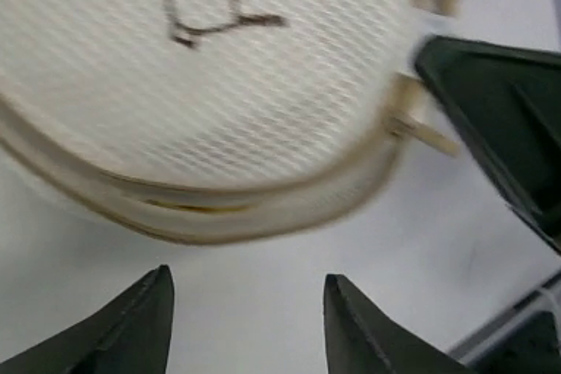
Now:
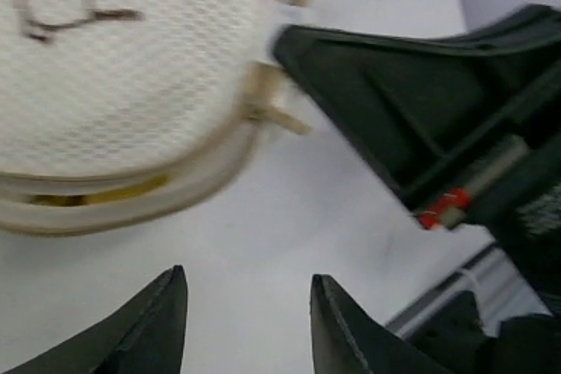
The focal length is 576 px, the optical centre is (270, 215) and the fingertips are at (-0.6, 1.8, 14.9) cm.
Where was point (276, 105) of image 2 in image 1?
[416, 119]
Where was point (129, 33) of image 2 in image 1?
[273, 39]
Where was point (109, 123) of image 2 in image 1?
[250, 133]
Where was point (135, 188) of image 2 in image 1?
[276, 201]
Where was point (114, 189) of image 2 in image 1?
[255, 202]
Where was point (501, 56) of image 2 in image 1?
out of view
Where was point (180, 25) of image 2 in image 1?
[325, 33]
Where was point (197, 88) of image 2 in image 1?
[338, 99]
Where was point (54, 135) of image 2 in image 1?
[198, 143]
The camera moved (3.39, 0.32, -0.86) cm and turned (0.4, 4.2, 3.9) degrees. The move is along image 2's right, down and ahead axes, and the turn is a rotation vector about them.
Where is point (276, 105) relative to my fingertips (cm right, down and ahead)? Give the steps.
In image 1: (416, 119)
Lens distortion: small
With the camera's turn undone = (416, 119) rotated by (-0.4, -4.2, -3.9) degrees = (365, 116)
Shift in x = 365 - 276 = 89 px
Pixels from centre = 365 - 270 = 95 px
Depth = (focal length · move right - pixels from centre · move ahead) / shift = (576 · 3.39 - 95 · (-0.86)) / 89 = (1952.64 - (-81.7)) / 89 = 2034.34 / 89 = 22.9 cm
Right of the camera = (x - centre x) · depth / focal length = (276 - 270) · 22.9 / 576 = 0.2 cm
Down from the camera = (y - centre y) · depth / focal length = (105 - 215) · 22.9 / 576 = -4.4 cm
Offset = (right, down, depth) - fingertips = (0.2, -4.4, 22.9) - (-0.6, 1.8, 14.9) = (0.8, -6.2, 8.0) cm
Between the fingers? no
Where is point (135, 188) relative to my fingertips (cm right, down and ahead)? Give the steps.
In image 1: (276, 201)
Lens distortion: small
With the camera's turn undone = (276, 201) rotated by (-0.4, -4.2, -3.9) degrees = (233, 206)
Shift in x = 233 - 135 = 98 px
Pixels from centre = 233 - 270 = -37 px
Depth = (focal length · move right - pixels from centre · move ahead) / shift = (576 · 3.39 - (-37) · (-0.86)) / 98 = (1952.64 - 31.82) / 98 = 1920.82 / 98 = 19.6 cm
Right of the camera = (x - centre x) · depth / focal length = (135 - 270) · 19.6 / 576 = -4.6 cm
Down from the camera = (y - centre y) · depth / focal length = (188 - 215) · 19.6 / 576 = -0.9 cm
Offset = (right, down, depth) - fingertips = (-4.6, -0.9, 19.6) - (-0.6, 1.8, 14.9) = (-4.0, -2.7, 4.7) cm
Between the fingers? no
